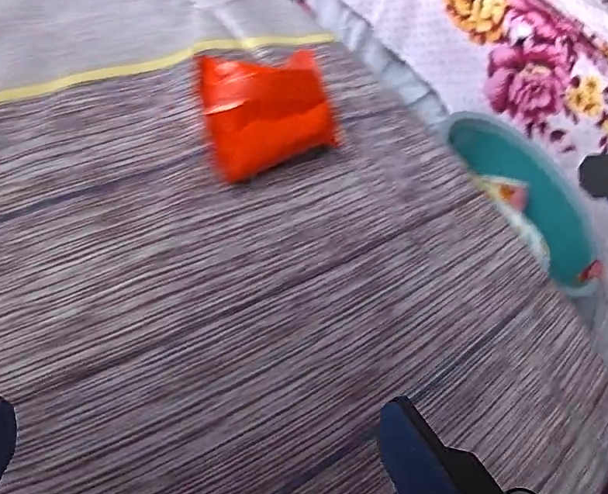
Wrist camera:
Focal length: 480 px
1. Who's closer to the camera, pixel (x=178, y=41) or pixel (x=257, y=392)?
Pixel (x=257, y=392).
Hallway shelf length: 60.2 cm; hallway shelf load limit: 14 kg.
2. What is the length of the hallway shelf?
The hallway shelf is 60.2 cm long.
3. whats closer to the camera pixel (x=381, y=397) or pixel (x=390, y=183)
Pixel (x=381, y=397).
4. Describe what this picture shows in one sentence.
A shiny red packet lies on a greyish-brown wood-patterned surface, with a teal bin and floral fabric off to the right and parts of a dark gripper at the bottom.
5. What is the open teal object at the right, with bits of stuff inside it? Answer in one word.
Bin
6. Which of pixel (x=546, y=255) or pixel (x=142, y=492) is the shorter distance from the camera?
Pixel (x=142, y=492).
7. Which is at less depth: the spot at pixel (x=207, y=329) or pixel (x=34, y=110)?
The spot at pixel (x=207, y=329).
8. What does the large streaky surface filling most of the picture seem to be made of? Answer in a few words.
Wood or wood-look material
